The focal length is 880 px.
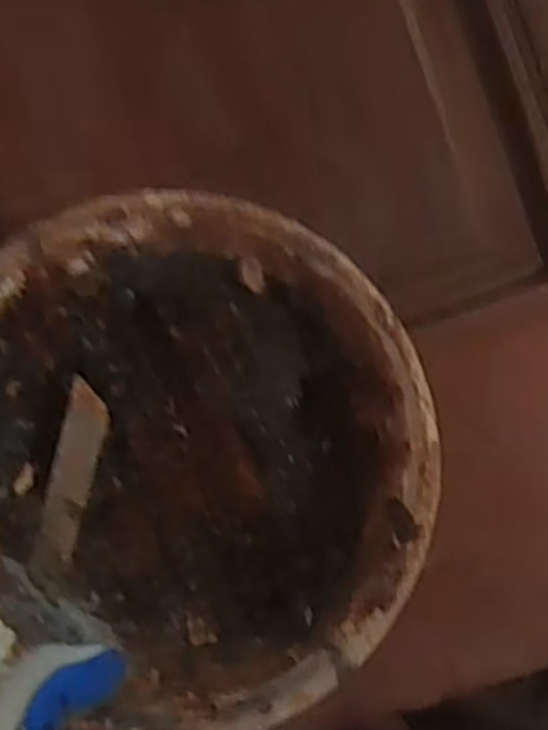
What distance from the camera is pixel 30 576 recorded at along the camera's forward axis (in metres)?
0.379

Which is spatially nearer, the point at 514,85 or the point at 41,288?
the point at 41,288

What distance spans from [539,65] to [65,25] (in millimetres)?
220

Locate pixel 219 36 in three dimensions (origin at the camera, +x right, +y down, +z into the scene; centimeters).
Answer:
(-2.5, -14.9, 40.7)

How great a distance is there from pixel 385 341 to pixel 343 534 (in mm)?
90

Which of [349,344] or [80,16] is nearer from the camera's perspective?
[349,344]

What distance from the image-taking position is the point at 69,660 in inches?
12.69

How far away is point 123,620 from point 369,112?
0.842ft

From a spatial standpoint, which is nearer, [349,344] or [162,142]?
[349,344]

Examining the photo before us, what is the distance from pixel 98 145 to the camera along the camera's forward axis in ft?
1.362

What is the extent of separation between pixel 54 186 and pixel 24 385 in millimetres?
102

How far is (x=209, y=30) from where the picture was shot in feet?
1.335

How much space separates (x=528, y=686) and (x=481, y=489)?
0.472 m

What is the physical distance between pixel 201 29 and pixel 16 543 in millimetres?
247

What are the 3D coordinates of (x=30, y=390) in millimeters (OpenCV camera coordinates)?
(-108, 11, 385)

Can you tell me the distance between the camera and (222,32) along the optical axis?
0.407m

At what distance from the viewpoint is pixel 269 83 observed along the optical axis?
0.408 metres

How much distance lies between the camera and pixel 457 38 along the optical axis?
16.42 inches

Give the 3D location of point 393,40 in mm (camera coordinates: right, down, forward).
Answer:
(55, -149, 413)

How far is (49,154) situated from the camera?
418 mm

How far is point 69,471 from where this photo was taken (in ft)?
1.211
